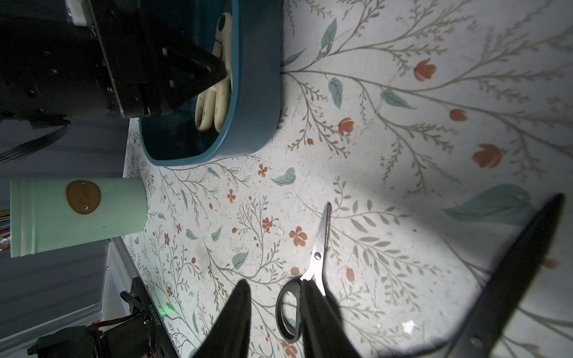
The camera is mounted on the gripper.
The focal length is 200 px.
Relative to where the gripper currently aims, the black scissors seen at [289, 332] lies 1 cm right and 11 cm down.
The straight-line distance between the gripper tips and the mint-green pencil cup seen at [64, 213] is 37 cm.
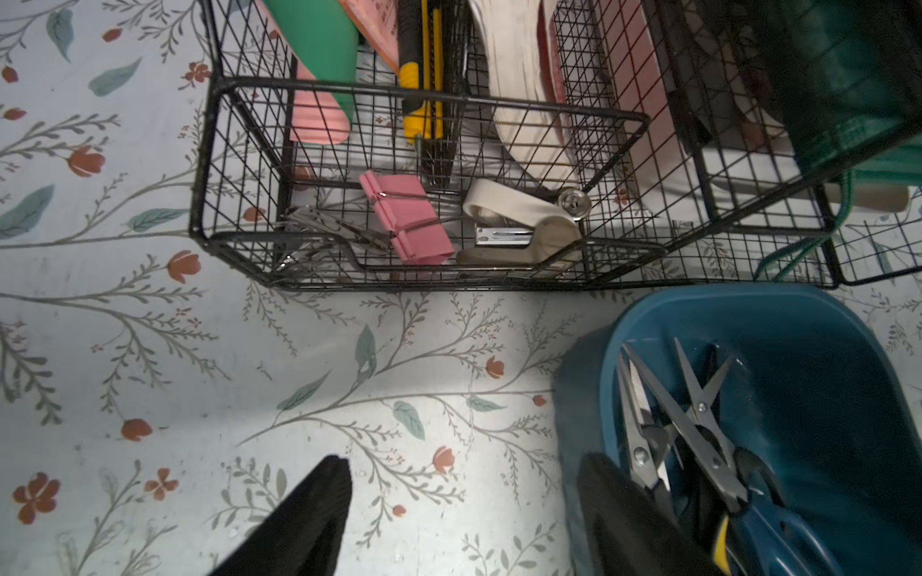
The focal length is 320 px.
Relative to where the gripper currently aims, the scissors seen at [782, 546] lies 15 cm right and 8 cm down.
